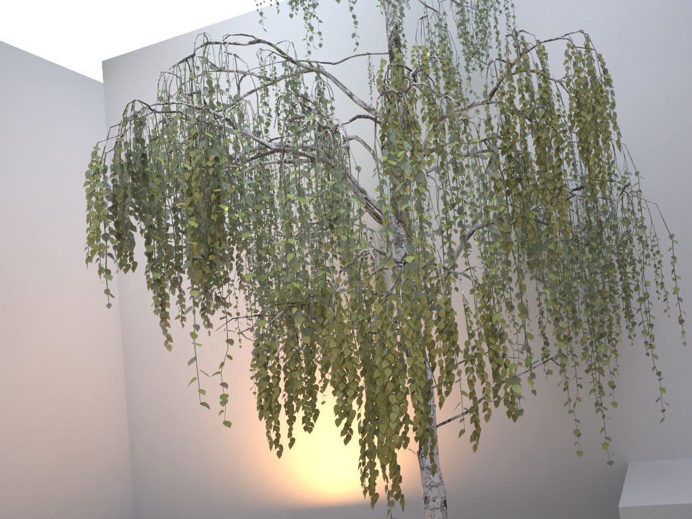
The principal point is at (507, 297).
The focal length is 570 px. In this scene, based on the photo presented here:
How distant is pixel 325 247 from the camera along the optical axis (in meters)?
1.74

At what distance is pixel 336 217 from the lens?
1860 millimetres

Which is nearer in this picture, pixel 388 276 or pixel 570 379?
pixel 570 379

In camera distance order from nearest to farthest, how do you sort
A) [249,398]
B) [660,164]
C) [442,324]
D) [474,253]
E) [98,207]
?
1. [442,324]
2. [98,207]
3. [660,164]
4. [474,253]
5. [249,398]

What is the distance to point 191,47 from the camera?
146 inches

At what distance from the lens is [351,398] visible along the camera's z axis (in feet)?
4.98

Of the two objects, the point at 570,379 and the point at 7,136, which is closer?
the point at 570,379

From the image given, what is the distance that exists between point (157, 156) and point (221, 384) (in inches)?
33.6

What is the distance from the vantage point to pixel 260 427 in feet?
11.4

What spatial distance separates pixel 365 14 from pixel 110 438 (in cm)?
307

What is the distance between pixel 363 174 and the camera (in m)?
3.34

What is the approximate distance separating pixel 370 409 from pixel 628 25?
2.40 m

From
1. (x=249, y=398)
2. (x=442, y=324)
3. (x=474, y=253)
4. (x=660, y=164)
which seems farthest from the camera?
(x=249, y=398)

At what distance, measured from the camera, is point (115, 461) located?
3.64 meters

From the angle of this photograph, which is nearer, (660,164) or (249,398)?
(660,164)

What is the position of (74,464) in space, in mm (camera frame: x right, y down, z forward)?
(-2554, 994, 3390)

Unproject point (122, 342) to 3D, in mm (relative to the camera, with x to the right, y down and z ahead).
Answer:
(-2547, 295, 3783)

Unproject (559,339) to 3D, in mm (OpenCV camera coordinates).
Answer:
(236, 180, 2451)

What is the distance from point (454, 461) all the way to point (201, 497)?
172 cm

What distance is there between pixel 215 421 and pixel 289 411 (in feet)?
6.76

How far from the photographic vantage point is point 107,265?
3.76 meters

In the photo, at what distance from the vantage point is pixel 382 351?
4.81 feet

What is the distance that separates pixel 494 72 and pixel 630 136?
0.86 metres
